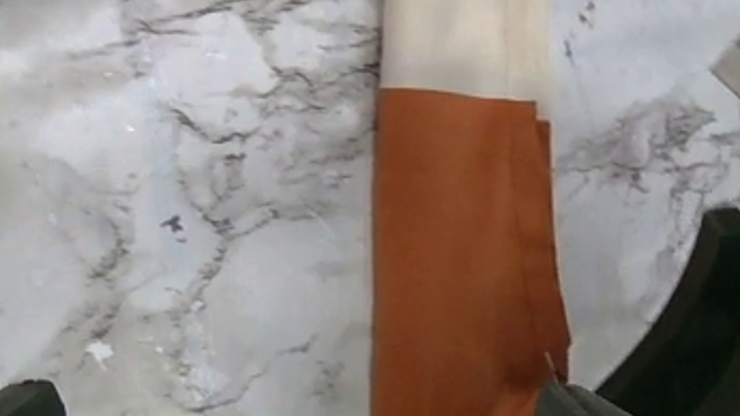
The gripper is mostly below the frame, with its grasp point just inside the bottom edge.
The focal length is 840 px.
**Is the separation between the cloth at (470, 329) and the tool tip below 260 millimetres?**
yes

